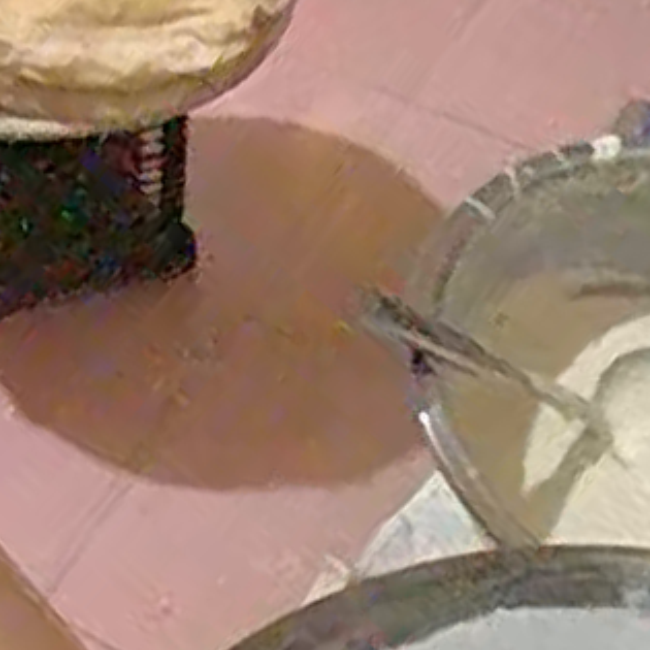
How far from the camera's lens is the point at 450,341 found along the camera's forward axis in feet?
3.08

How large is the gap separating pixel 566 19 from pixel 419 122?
31.4 centimetres

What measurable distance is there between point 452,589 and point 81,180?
4.252 ft

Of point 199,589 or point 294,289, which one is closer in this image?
point 199,589

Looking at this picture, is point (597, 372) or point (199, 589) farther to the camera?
point (199, 589)

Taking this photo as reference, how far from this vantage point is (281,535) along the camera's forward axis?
1627mm

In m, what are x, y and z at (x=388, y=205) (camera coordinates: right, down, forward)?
(0.093, -0.176, 2.003)

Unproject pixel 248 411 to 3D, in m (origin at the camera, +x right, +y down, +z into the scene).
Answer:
(-0.099, 0.113, 1.755)

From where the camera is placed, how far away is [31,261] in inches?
71.42

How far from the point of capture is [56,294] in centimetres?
180.7

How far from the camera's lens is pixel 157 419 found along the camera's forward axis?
173.9cm

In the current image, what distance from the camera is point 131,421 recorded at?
5.666 feet

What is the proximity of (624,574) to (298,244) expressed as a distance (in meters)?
1.34

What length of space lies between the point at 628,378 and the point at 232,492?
742 millimetres

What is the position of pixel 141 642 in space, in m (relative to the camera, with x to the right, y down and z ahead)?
(-0.203, 0.352, 1.488)

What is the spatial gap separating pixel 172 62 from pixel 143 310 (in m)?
0.54

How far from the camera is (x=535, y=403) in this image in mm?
934

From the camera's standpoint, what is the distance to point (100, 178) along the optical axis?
1801 mm

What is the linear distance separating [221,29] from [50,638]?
67.9 cm

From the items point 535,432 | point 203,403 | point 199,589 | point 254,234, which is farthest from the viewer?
point 254,234

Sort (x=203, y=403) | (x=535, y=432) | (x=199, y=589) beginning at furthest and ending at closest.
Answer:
1. (x=203, y=403)
2. (x=199, y=589)
3. (x=535, y=432)

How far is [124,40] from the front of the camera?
53.02 inches

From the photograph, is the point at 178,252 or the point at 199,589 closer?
the point at 199,589
